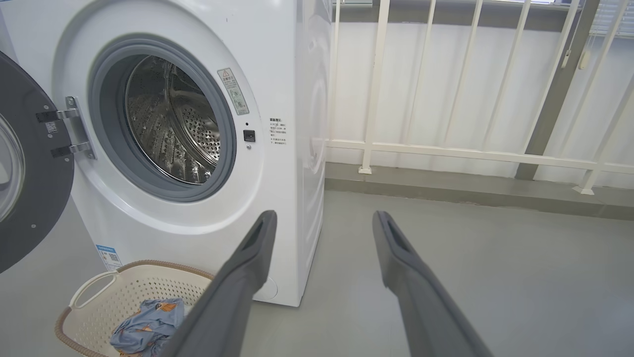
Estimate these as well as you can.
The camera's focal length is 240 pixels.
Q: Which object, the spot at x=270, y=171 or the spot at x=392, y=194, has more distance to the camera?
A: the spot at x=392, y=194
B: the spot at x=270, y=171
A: A
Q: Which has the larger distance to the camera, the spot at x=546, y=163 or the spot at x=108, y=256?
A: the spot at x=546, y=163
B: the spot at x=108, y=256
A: A
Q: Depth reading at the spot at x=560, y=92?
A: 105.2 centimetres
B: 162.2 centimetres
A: A
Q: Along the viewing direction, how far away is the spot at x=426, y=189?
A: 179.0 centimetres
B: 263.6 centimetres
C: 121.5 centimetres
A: C
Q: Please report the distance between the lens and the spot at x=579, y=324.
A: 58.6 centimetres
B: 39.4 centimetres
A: A
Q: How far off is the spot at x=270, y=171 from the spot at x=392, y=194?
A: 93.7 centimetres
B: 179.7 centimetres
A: A
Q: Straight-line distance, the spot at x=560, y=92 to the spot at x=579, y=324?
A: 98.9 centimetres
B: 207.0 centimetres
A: A
